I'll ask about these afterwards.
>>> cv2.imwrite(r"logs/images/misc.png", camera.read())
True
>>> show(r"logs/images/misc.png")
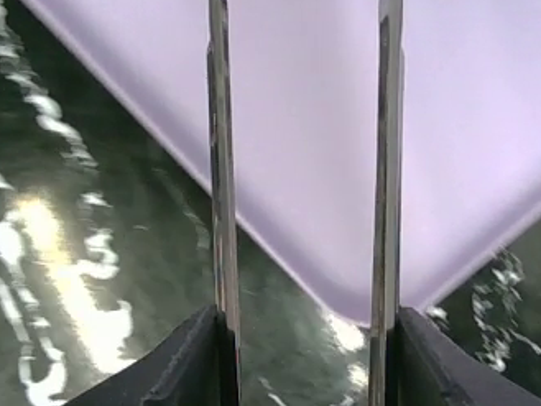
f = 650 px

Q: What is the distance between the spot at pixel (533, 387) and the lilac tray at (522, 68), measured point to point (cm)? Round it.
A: Roughly 16 cm in a straight line.
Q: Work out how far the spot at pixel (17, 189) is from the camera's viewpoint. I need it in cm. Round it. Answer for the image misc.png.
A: That's 29 cm.
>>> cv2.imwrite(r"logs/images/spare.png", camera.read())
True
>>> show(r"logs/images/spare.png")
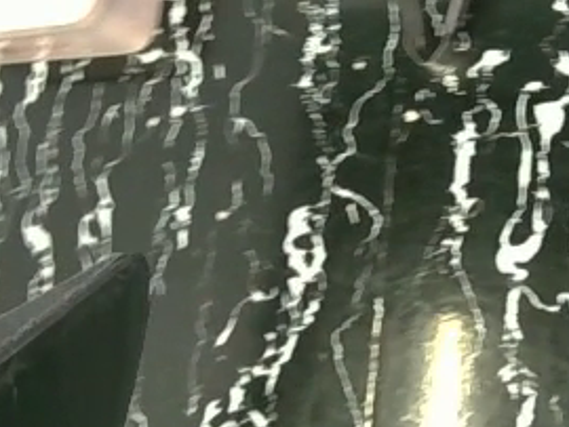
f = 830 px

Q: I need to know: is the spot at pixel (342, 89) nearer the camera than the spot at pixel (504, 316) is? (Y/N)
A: N
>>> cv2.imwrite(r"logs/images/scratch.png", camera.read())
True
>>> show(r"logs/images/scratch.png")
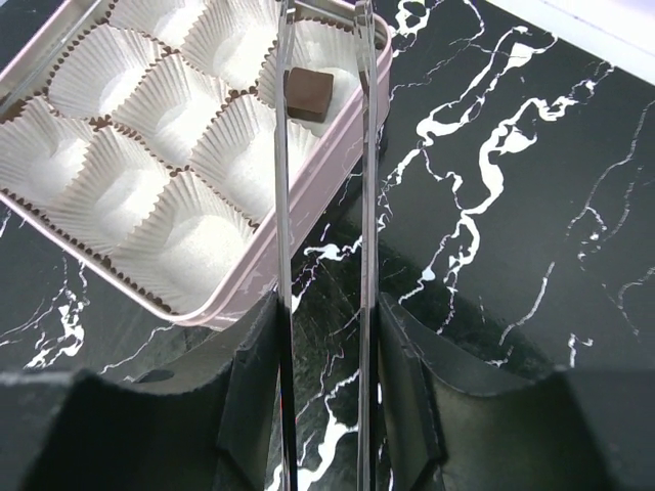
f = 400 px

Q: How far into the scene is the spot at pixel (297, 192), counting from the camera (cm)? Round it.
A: The depth is 19 cm.
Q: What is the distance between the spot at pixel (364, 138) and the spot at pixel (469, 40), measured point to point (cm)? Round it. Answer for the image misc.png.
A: That's roughly 6 cm.
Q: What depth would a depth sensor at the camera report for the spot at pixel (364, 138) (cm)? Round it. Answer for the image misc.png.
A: That's 29 cm.
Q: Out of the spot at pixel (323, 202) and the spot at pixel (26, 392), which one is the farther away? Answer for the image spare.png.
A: I think the spot at pixel (323, 202).
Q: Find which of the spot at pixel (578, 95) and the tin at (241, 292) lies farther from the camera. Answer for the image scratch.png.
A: That's the spot at pixel (578, 95).
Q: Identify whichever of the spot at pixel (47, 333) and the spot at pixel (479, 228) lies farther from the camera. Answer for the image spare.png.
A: Probably the spot at pixel (479, 228).
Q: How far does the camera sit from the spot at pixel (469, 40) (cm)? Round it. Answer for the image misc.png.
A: 28 cm, roughly.
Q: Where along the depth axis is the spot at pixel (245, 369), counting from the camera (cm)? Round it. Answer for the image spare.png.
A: Looks like 50 cm.
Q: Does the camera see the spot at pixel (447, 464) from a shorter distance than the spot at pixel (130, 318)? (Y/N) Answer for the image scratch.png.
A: Y
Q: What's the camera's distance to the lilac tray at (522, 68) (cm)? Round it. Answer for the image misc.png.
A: Roughly 28 cm.
